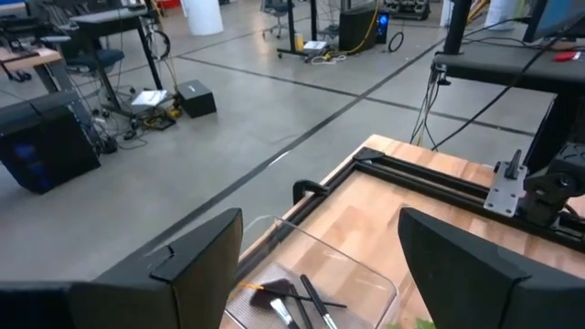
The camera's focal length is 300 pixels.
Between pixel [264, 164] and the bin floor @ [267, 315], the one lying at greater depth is pixel [264, 164].
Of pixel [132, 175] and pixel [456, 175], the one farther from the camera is pixel [132, 175].
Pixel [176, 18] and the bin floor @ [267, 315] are 24.0 feet apart.
